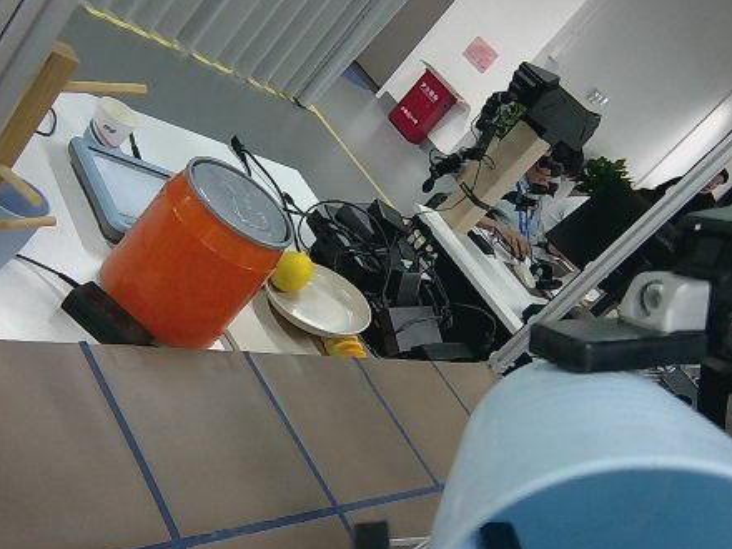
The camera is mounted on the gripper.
Between the spot at [42, 187] and the spot at [177, 228], which is nearer the lens? The spot at [177, 228].
Could you tell me how far apart the spot at [455, 278] and the spot at [351, 405] really are, in cm? Round it. Spell it out. Eighty-eight centimetres.
Which of the spot at [253, 544] and the spot at [351, 405] is at the front, depth-wise? The spot at [253, 544].
So is the spot at [455, 278] further from the camera than 100 centimetres, would you say? Reply YES or NO. YES.
How far back from the lens is the spot at [453, 253], in cm? Round it. Spell it out. Two hundred four centimetres.
Compute the depth of the spot at [564, 436] in camera coordinates. Use cm. Round it. Spell it out. Fourteen centimetres.
